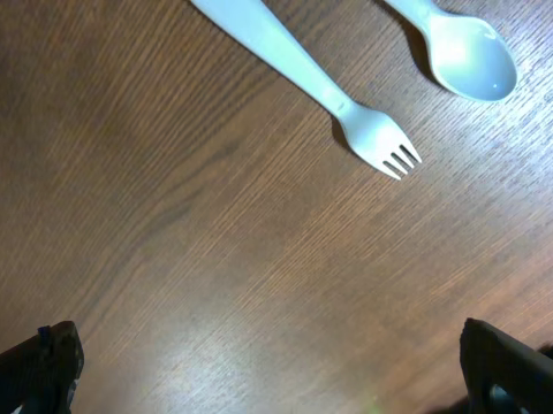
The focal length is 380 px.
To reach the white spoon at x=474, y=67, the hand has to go right.
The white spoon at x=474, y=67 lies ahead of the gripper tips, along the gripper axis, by 12.9 centimeters.
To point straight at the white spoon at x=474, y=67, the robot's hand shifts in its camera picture up.
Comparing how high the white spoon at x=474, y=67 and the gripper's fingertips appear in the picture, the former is higher.
